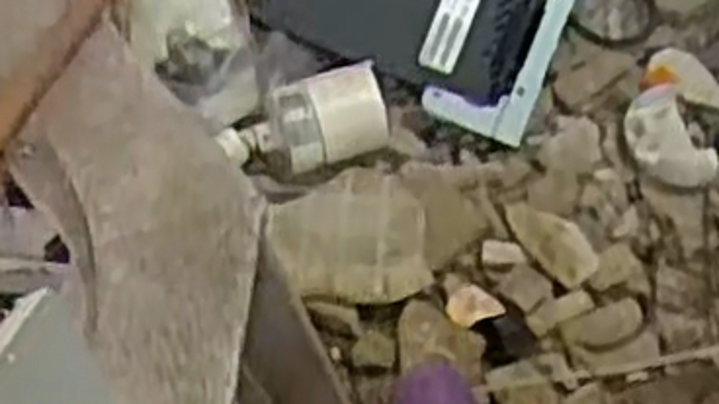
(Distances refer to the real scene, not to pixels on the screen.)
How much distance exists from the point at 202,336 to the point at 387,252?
409 millimetres

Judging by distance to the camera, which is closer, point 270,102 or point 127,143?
point 127,143

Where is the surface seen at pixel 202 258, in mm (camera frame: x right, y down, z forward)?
(-61, 22, 540)

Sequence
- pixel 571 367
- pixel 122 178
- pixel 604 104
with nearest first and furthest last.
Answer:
pixel 122 178, pixel 571 367, pixel 604 104

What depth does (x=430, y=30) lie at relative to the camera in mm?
1000

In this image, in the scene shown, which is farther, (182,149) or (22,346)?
(182,149)

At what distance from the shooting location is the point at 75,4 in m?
0.58

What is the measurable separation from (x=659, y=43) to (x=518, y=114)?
0.14m

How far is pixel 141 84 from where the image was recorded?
581 mm

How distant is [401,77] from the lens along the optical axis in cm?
99.9

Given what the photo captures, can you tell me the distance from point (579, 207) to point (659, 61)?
0.14m

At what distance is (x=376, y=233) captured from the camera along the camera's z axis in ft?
3.06

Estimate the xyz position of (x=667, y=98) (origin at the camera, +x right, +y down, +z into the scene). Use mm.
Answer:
(223, -75, 997)

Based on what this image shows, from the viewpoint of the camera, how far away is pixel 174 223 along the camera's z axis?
546 millimetres

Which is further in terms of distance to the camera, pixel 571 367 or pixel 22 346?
pixel 571 367

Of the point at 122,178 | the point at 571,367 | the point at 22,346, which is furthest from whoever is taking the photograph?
the point at 571,367

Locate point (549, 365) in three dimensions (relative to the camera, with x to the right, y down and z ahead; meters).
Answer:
(0.125, 0.108, 0.909)

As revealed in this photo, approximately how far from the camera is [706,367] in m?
0.90

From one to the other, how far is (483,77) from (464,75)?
0.01 m

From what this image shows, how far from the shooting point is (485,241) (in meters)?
0.96

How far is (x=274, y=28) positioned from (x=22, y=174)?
0.46 meters

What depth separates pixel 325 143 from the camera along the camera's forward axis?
0.93 meters
